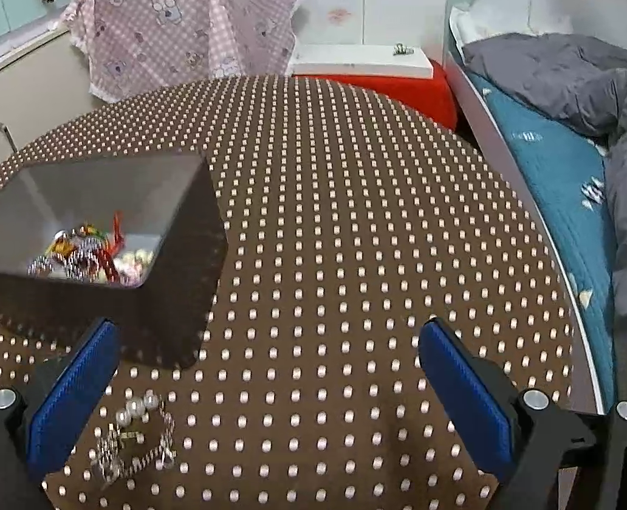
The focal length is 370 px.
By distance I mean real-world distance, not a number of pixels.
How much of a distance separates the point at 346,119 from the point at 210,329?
0.236m

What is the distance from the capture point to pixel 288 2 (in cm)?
118.6

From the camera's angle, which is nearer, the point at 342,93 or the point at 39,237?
the point at 39,237

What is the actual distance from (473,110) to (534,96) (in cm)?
24.9

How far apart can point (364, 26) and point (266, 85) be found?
132.3 cm

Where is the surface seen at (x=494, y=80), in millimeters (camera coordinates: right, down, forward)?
(619, -550, 1041)

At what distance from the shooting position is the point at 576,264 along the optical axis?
566 mm

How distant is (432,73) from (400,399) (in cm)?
138.2

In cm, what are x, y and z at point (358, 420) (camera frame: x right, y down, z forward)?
(2.1, 7.4, 15.7)

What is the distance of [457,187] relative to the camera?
0.874 feet

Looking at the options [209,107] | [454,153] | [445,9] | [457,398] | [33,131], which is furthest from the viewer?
[445,9]

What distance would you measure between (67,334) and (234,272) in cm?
10.3

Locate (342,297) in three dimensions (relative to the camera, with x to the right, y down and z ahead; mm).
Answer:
(16, 23, 203)

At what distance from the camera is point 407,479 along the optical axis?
0.448ft

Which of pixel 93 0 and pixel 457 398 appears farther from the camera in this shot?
pixel 93 0

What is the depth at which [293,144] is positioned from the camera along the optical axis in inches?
12.21

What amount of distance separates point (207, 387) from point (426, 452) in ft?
0.348

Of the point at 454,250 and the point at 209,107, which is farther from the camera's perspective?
the point at 209,107

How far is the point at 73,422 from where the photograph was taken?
71mm

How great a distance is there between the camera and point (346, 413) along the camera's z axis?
0.160m

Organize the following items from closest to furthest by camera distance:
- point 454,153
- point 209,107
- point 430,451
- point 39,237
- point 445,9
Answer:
point 430,451 < point 39,237 < point 454,153 < point 209,107 < point 445,9

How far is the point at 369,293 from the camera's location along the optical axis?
0.671 feet

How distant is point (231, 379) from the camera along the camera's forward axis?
171mm
